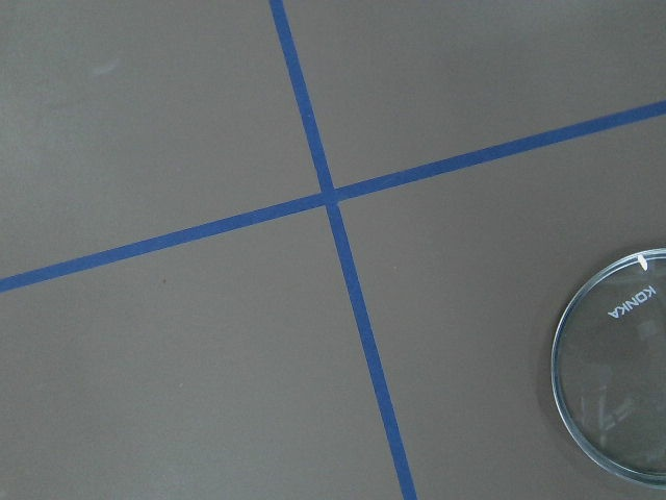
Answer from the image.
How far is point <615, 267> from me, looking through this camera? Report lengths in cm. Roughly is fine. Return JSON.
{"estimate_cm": 36}
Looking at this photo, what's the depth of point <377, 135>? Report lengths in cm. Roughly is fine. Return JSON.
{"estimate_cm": 37}
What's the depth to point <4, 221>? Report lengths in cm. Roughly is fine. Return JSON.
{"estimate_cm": 38}
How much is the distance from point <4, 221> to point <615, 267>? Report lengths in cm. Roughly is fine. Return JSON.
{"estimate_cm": 47}
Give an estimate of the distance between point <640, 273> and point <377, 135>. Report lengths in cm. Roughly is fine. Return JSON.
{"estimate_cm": 22}
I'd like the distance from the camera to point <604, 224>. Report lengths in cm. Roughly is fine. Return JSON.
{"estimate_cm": 36}
